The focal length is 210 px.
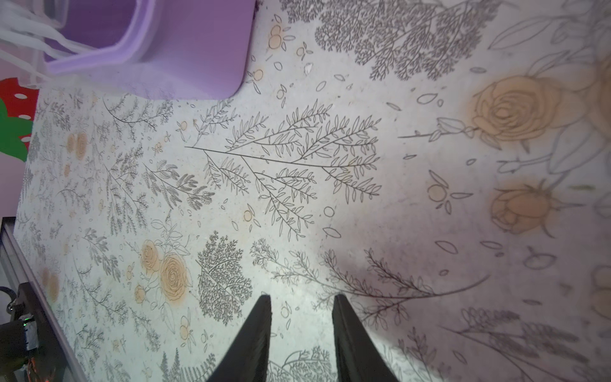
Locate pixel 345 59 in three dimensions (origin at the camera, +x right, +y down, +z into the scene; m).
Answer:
(0.026, -0.071, 0.128)

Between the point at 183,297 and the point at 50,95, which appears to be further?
the point at 50,95

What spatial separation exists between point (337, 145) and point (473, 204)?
0.232ft

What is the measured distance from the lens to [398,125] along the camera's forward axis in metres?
0.112

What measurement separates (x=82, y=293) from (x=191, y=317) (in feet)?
0.706

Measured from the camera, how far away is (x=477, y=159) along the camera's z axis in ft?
0.315

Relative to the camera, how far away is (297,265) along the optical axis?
0.134 meters

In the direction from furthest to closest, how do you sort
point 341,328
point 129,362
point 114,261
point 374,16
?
1. point 114,261
2. point 129,362
3. point 374,16
4. point 341,328

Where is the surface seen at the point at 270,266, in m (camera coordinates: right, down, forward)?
(-0.021, 0.050, 0.143)

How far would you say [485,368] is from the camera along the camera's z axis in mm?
90

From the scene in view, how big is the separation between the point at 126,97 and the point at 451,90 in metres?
0.319

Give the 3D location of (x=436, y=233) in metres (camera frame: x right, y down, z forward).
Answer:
(0.064, 0.021, 0.101)

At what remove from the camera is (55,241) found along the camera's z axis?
327 mm

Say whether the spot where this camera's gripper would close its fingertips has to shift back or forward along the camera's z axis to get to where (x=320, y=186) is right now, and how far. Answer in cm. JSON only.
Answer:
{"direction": "forward", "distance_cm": 3.6}

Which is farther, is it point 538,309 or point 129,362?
point 129,362

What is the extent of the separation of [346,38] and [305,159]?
0.072 m

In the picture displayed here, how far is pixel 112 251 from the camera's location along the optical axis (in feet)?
0.800

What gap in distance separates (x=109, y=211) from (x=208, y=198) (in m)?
0.170

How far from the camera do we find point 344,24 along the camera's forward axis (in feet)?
0.425

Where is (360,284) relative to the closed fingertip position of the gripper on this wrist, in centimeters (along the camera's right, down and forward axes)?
(3.3, -0.1, 2.2)

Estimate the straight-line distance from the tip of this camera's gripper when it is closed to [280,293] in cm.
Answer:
4.8

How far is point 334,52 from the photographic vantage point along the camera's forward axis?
0.131 m

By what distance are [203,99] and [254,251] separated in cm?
12.2

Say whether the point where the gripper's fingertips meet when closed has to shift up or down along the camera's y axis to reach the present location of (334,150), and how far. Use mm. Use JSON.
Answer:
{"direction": "up", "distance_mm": 70}

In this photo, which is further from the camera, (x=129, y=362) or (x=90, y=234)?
(x=90, y=234)

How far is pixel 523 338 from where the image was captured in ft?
0.281

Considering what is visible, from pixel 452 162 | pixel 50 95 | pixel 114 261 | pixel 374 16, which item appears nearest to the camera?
pixel 452 162
